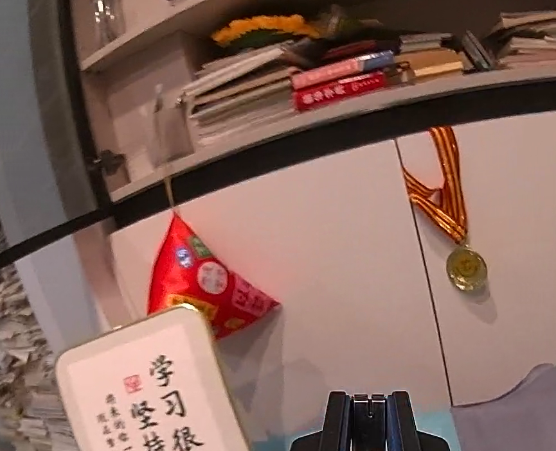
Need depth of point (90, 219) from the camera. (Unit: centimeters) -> Maybe 65.1 cm.
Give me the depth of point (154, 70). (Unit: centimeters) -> Its depth is about 68.9 cm.
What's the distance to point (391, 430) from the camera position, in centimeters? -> Around 9.1 cm.
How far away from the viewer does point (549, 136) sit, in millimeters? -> The camera is 438 mm from point (549, 136).
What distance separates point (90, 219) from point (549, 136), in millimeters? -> Close to 732 mm.
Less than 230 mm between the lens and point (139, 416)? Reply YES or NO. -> NO.
